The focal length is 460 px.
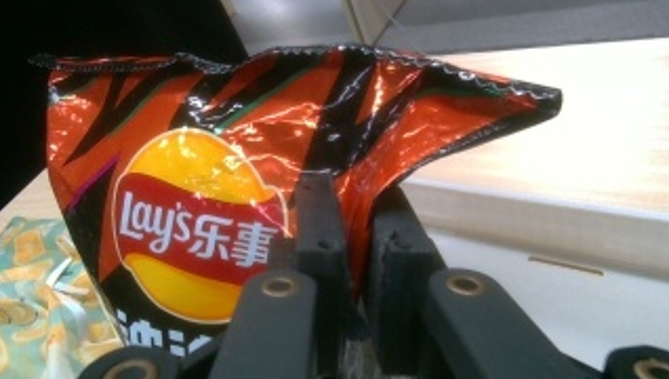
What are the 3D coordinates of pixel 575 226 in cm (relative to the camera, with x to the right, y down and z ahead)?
(12.2, 1.9, 24.1)

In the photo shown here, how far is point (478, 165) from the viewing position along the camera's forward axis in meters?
0.327

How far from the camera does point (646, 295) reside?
0.228m

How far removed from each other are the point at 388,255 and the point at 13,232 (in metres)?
0.525

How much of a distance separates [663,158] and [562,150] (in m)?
0.053

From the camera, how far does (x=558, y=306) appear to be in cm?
23.8

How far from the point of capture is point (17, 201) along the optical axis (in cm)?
54.1

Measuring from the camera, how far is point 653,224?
0.217 m

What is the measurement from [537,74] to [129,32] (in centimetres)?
132.8

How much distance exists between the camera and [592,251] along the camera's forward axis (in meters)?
0.247

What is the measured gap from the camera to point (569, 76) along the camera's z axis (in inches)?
14.12

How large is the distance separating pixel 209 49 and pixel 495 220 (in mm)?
1384

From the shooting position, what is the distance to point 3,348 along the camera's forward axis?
0.861 ft

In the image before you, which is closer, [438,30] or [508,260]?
[508,260]

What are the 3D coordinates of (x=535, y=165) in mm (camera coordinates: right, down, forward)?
(131, -16, 310)

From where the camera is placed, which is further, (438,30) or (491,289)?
(438,30)

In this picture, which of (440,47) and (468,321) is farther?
(440,47)

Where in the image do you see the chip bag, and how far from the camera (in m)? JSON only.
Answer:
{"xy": [205, 205], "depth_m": 0.124}
